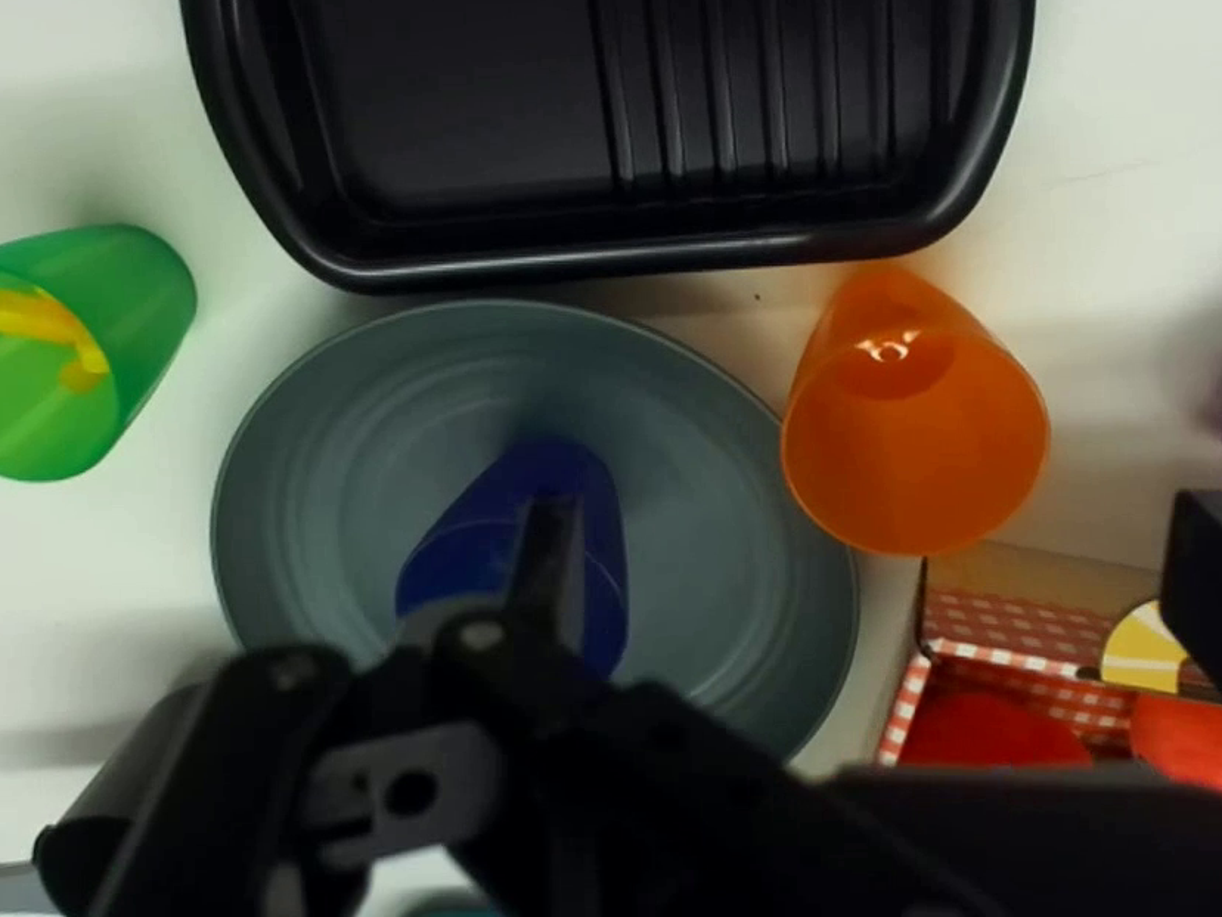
<question>If the plate @ (390, 417) stays put, which way does the green cup @ (36, 328) go to reach it, right or left?
(A) right (B) left</question>
<answer>A</answer>
<question>Compared to the plate @ (390, 417), is the orange cup @ (914, 434) more to the left or to the right in this photo?
(A) left (B) right</question>
<answer>B</answer>
<question>Does the orange cup @ (914, 434) measure less than 20 cm in width?
(A) Yes (B) No</question>
<answer>A</answer>
